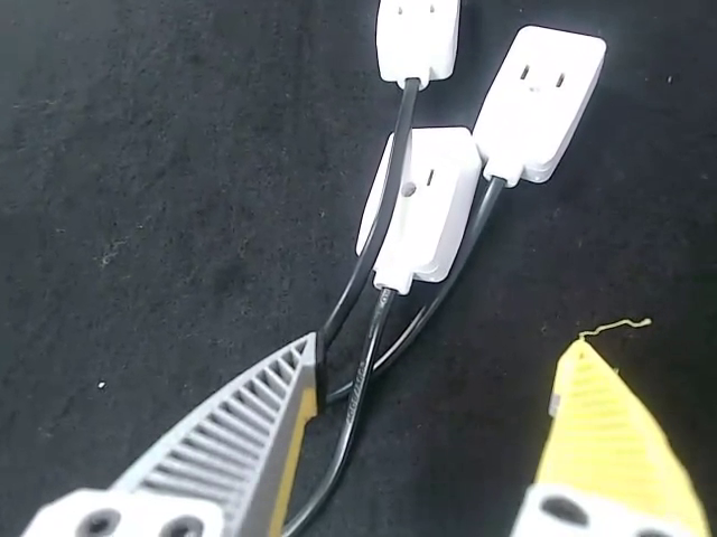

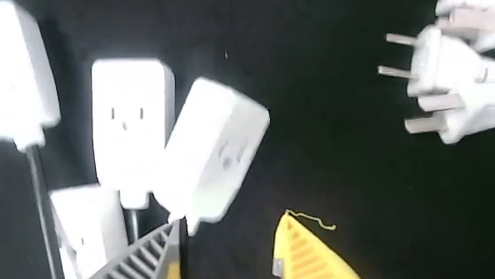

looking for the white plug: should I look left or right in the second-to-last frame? Right.
